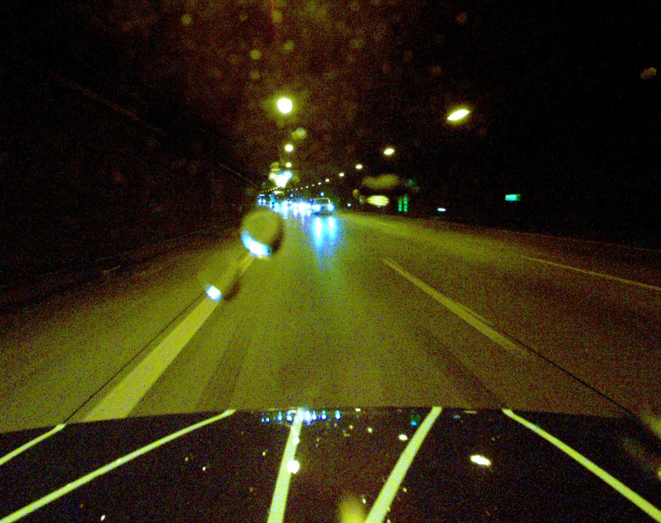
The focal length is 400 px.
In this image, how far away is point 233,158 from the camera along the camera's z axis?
87.5 ft

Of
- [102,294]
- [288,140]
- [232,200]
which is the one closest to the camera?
[102,294]

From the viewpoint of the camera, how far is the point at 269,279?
8860 millimetres

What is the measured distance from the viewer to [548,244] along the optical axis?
14.0 meters

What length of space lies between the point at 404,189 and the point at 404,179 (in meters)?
1.00

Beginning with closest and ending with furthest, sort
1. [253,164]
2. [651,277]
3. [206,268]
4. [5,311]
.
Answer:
1. [5,311]
2. [651,277]
3. [206,268]
4. [253,164]

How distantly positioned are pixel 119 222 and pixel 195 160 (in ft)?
29.8

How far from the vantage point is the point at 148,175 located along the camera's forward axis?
13.0m

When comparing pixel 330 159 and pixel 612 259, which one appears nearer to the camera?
pixel 612 259

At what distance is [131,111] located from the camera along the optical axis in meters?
11.4

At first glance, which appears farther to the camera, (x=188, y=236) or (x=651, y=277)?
(x=188, y=236)

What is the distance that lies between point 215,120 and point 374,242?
8.34m

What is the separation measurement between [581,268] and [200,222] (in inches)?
667

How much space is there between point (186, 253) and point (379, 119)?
9289mm

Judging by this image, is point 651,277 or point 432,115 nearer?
point 651,277

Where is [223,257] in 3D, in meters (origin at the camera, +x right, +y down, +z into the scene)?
(-3.39, -0.11, 12.57)

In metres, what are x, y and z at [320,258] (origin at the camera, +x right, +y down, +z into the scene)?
(-0.30, -0.11, 11.92)

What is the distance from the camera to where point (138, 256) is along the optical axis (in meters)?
12.0

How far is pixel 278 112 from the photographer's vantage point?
48.1 feet

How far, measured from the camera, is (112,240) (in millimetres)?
10724

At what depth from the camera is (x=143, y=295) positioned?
762cm

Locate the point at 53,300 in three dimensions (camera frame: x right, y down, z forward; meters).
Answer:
(-4.87, 0.68, 6.87)

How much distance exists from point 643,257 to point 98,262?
46.0 feet
